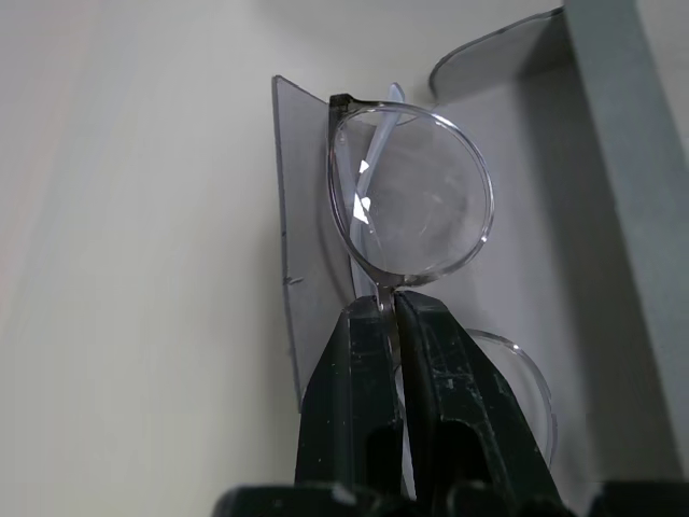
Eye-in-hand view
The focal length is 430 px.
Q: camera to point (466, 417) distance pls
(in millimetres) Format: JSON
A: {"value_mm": 61}
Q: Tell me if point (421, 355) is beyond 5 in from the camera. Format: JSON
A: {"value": false}
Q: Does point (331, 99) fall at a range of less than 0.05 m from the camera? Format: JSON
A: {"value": false}
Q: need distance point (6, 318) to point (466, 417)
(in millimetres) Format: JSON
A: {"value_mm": 254}
